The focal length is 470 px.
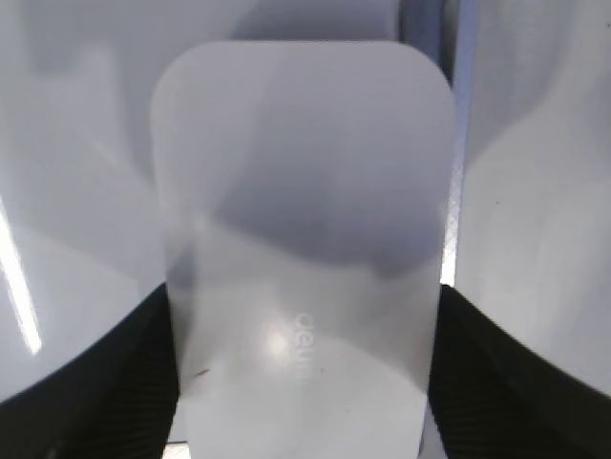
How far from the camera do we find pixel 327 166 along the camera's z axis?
0.308 feet

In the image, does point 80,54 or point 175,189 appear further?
point 80,54

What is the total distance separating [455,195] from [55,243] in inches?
4.76

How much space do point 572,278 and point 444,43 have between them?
9.4cm

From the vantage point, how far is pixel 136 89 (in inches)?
4.83

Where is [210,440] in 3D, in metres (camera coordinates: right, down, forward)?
(-0.024, 0.055, 0.115)

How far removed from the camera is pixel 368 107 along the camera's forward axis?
0.091m

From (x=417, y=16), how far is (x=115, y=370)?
0.101m

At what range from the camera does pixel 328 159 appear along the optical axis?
9.4 cm

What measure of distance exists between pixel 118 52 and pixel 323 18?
5.2 centimetres

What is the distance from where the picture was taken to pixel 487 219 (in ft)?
0.489

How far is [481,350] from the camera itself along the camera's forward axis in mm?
85

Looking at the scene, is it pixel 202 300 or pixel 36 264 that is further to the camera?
pixel 36 264

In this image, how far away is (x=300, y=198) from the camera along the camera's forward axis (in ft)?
0.313

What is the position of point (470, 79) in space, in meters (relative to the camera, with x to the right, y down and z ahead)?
(0.045, -0.036, 0.129)

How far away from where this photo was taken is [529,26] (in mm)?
126

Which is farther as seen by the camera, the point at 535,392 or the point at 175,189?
the point at 175,189
